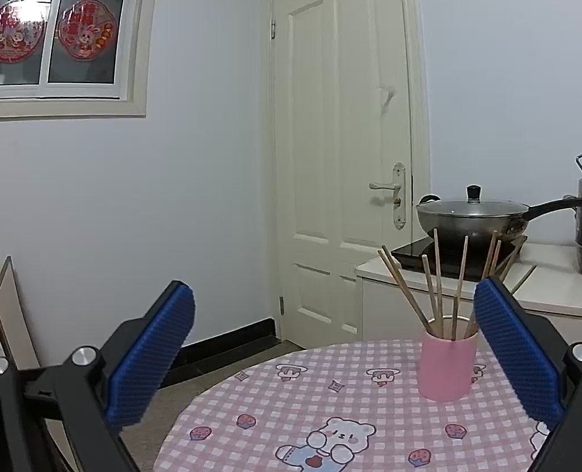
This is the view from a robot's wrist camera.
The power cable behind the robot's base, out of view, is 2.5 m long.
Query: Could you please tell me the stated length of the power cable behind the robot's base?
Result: The power cable is stated to be 2.5 m long.
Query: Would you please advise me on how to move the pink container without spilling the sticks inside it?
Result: Please grip it gently around its sides and keep it upright while lifting and moving it slowly.
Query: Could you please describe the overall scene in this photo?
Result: The photo shows an indoor room with pale walls, a closed cream-coloured door and a window with red round decorations. A table in front has a patterned cloth and a pink container of thin sticks, and behind it a lidded pan sits by the wall. Two dark gripper fingers with blue pads reach in from the sides.
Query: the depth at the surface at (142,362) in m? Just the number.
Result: 0.085
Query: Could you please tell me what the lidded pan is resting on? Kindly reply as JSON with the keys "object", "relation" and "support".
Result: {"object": "lidded pan", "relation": "on", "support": "black cooktop"}
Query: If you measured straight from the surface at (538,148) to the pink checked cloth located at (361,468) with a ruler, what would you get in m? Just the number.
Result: 1.014
